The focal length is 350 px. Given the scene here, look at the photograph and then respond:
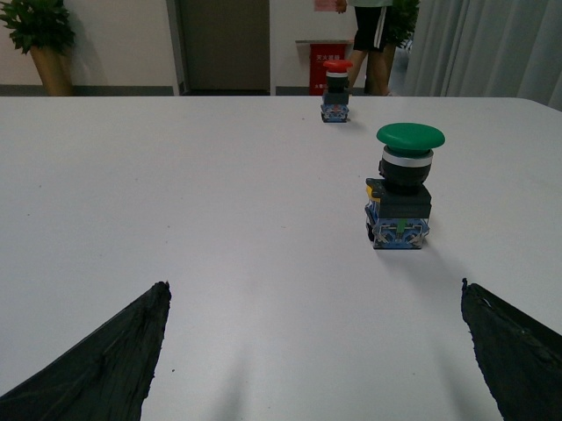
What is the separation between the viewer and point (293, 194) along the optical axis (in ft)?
1.01

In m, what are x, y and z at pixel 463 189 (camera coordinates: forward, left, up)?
(0.318, -0.167, 0.022)

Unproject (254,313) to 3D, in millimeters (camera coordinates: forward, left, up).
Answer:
(193, 15, -55)

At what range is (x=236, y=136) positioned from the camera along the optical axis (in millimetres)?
439

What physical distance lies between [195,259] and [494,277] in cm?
19.3

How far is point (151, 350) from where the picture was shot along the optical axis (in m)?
0.09

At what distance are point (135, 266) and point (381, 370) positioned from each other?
6.33 inches

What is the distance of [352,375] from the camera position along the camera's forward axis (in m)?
0.16

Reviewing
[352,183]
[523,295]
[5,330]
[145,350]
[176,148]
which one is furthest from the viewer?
[176,148]

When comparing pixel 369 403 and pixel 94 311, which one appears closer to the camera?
pixel 369 403

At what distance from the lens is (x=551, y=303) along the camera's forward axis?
0.20m

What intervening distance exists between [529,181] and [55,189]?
449 mm

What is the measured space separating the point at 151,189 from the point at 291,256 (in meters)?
0.16

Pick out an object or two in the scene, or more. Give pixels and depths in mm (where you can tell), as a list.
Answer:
- red-capped switch (335,88): 461 mm
- green-capped switch (404,188): 220 mm
- red bin (327,54)
- potted plant (39,36)

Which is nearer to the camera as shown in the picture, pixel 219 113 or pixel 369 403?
pixel 369 403

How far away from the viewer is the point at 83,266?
226 millimetres

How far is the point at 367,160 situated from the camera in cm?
37.5

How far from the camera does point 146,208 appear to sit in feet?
0.95
